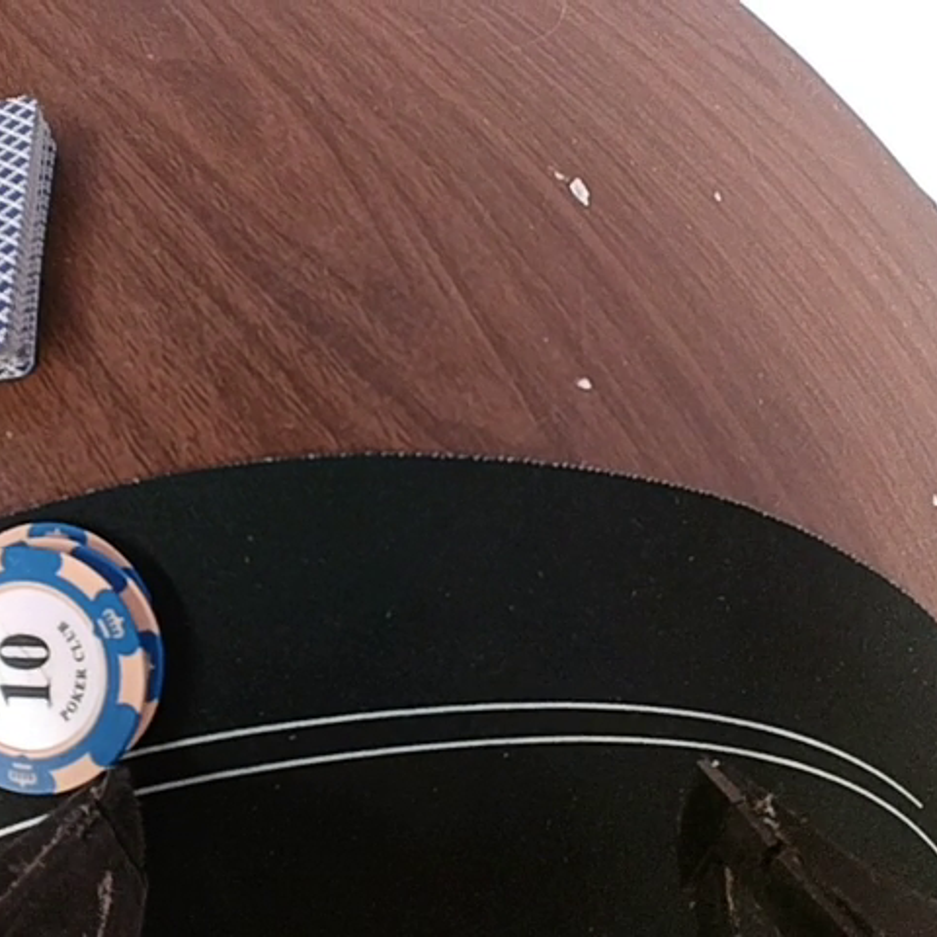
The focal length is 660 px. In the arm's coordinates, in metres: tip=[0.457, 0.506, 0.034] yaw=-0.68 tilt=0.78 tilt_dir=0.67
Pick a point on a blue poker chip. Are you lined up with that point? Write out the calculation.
Blue poker chip: at (34, 664)
Going straight down, the gripper lands at: (402, 807)
Error right in the picture ≈ -0.060 m
Error up in the picture ≈ 0.021 m
Picture right, in the arm's axes = (cos(yaw), sin(yaw)) = (cos(-0.68), sin(-0.68)) = (0.778, -0.629)
Picture up, in the arm's axes = (-sin(yaw), cos(yaw)) = (0.629, 0.778)
Move = error right · picture right + error up · picture up = -0.060 · (0.778, -0.629) + 0.021 · (0.629, 0.778) = (-0.033, 0.054) m
Goal = tip + move = (0.457, 0.506) + (-0.033, 0.054) = (0.424, 0.560) m
Distance to move = √((-0.033)² + 0.054²) = 0.063 m
Lined up (within 0.02 m)? 0.063 ≥ 0.02, so no
